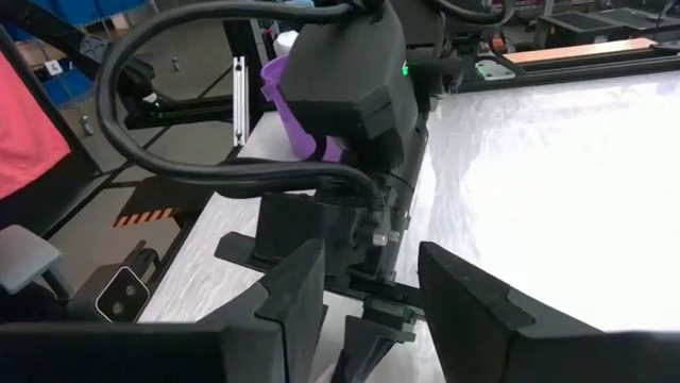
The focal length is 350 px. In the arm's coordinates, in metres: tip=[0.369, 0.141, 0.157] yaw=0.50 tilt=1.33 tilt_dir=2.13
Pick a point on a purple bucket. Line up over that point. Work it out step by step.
Purple bucket: pixel (303, 144)
Where the gripper would land: below the image
Gap right in the image: about -0.085 m
Gap up in the image: about 0.322 m
Image right, in the arm's axes = (cos(yaw), sin(yaw)) = (cos(0.50), sin(0.50)) = (0.878, 0.479)
Image up, in the arm's axes = (-sin(yaw), cos(yaw)) = (-0.479, 0.878)
Move = gap right * image right + gap up * image up = -0.085 * (0.878, 0.479) + 0.322 * (-0.479, 0.878) = (-0.229, 0.242) m
Target = tip + move = (0.369, 0.141) + (-0.229, 0.242) = (0.140, 0.383) m
Length of the move = sqrt((-0.229)^2 + 0.242^2) = 0.333 m
Lined up before moving (within 0.02 m)? 0.333 >= 0.02, so no
